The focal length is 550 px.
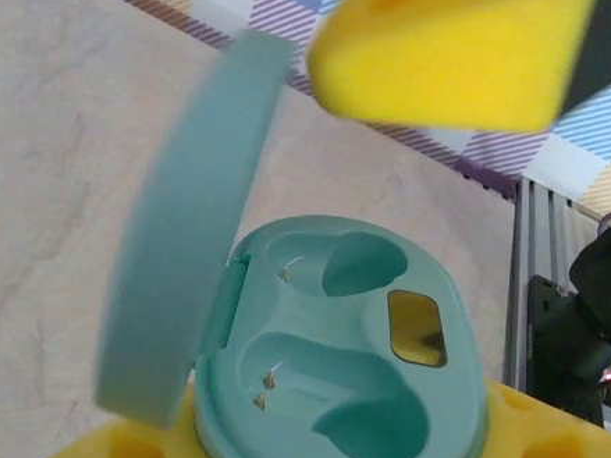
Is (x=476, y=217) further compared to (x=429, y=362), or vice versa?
(x=476, y=217)

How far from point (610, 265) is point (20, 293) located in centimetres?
44.1

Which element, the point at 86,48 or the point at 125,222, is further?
the point at 86,48

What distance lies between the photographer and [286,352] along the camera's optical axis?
0.076 meters

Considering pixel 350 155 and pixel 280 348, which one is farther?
pixel 350 155

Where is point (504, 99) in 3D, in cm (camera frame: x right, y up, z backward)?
(2.9, 1.9, -7.7)

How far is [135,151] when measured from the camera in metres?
0.524

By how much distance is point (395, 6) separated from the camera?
0.219 ft

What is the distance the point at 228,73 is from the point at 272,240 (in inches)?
1.33

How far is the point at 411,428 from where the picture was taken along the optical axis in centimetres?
7.0

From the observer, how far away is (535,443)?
0.067m

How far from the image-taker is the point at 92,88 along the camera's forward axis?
57.0 cm

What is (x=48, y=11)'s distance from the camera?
2.110 ft

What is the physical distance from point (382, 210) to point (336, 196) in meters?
0.053

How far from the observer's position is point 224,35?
789 millimetres

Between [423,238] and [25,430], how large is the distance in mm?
397

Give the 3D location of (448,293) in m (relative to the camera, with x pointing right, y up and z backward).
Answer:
(0.023, -0.010, -0.088)
